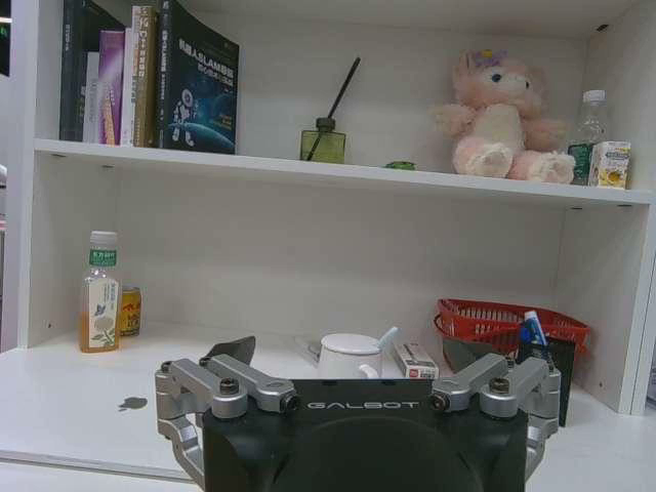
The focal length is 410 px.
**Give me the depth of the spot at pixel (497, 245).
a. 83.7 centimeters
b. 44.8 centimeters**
a

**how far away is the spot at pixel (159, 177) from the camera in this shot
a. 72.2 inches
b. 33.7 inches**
b

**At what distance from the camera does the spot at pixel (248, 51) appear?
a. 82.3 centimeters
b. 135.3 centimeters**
a

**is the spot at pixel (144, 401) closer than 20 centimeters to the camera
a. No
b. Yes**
a

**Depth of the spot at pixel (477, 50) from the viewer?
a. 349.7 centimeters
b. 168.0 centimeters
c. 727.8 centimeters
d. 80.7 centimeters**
d

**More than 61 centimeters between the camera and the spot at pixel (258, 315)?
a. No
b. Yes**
b

